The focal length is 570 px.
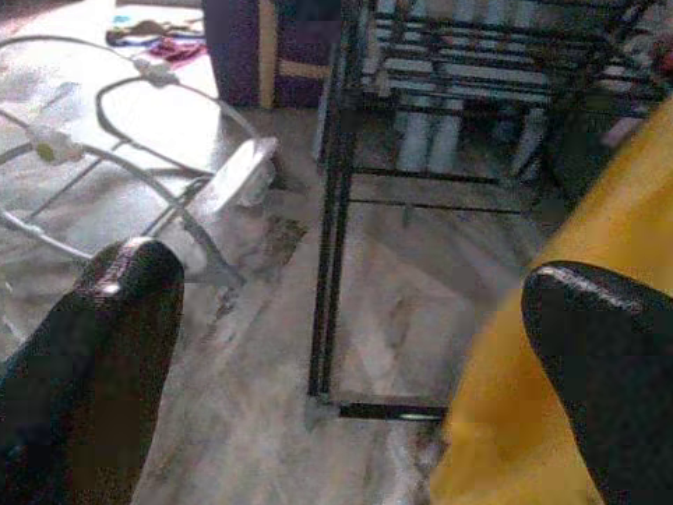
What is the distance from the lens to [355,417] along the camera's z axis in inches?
37.23

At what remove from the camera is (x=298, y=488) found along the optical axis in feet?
2.859

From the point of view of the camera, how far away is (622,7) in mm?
1107

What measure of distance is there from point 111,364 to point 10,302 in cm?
60.8

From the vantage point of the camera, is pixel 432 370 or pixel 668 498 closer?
pixel 668 498

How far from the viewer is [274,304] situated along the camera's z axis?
45.15 inches

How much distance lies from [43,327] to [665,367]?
7.6 cm

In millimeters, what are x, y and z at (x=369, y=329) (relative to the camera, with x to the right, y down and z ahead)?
(64, 152, 1125)

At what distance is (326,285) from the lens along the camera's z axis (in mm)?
866

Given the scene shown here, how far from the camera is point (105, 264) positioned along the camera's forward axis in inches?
3.36

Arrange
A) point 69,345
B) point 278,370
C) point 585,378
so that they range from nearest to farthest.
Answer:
point 69,345 → point 585,378 → point 278,370

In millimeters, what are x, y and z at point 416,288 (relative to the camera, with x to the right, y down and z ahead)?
(171, 76, 1228)

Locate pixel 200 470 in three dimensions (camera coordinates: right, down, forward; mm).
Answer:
(-209, 335, 875)

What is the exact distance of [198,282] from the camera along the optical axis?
115.6 cm

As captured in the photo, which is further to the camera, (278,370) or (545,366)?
(278,370)

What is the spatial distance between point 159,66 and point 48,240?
0.460 meters

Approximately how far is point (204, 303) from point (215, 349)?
0.389ft

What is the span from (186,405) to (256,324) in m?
0.212

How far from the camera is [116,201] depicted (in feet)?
4.426

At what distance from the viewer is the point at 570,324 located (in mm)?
90

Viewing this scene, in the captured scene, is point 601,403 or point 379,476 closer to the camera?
point 601,403

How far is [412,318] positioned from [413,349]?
80 mm

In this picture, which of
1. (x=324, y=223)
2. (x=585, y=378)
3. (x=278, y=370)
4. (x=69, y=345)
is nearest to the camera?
(x=69, y=345)
